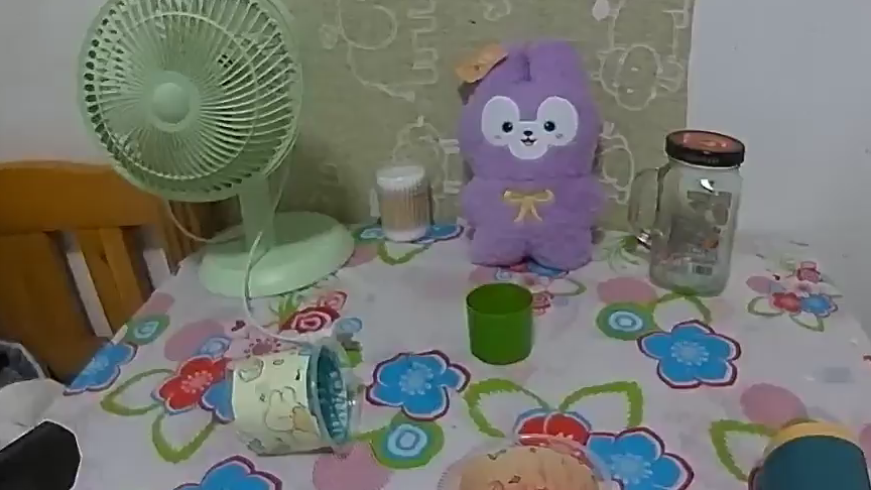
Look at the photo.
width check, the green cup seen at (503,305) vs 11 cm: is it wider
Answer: no
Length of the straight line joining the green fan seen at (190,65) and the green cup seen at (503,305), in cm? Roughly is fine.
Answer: The green fan seen at (190,65) and the green cup seen at (503,305) sit about 32 cm from each other.
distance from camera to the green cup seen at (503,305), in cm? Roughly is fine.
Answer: The z-distance from the camera to the green cup seen at (503,305) is 49 cm.
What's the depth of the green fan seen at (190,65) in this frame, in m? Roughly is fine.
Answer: The green fan seen at (190,65) lies at roughly 0.42 m from the camera.
